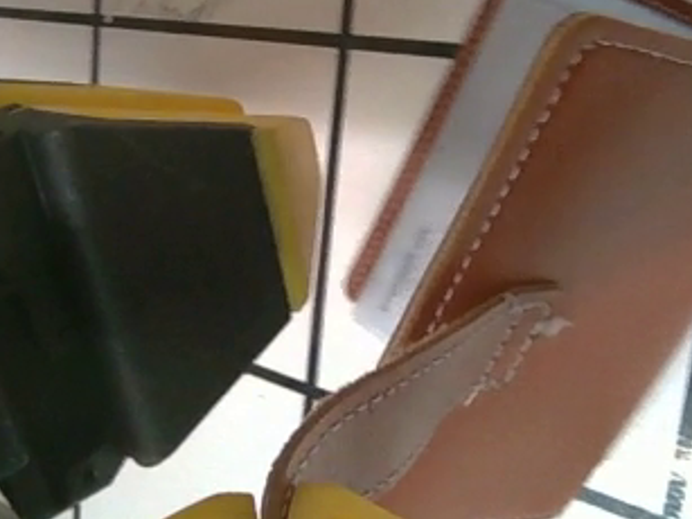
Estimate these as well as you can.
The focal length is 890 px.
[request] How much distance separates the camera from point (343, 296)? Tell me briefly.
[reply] I'd say 251 millimeters.
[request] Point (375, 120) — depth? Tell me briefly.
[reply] 237 millimeters or so.
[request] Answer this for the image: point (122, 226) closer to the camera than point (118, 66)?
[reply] Yes
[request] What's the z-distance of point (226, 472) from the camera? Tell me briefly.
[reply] Maybe 289 millimeters.
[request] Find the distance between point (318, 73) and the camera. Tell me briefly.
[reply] That's 244 millimeters.
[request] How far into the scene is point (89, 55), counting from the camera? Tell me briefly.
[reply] Depth: 294 millimeters.
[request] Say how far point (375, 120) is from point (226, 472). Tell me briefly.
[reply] Estimated: 126 millimeters.
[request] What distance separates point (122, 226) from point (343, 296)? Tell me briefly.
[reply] Roughly 124 millimeters in a straight line.
